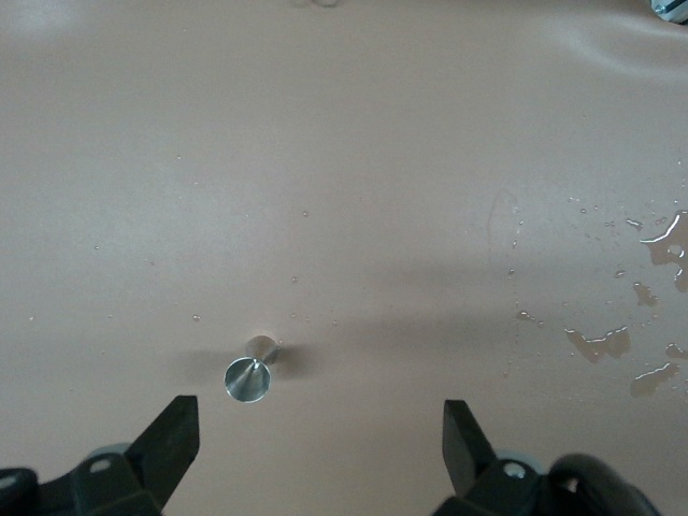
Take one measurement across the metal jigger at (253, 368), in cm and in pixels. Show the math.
True span: about 3.9 cm
Opposite edges: (236, 360), (270, 377)
Span in the image = sqrt((270 - 236)^2 + (377 - 360)^2) = 38 px
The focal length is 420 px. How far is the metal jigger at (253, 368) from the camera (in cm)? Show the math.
Distance from the camera = focal length * true span / span in the image = 420 * 3.9 / 38 = 43.1 cm
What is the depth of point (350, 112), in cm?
53.9
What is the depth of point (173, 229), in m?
0.530
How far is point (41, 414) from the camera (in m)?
0.530
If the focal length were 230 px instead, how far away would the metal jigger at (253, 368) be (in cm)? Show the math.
Distance from the camera = focal length * true span / span in the image = 230 * 3.9 / 38 = 23.6 cm
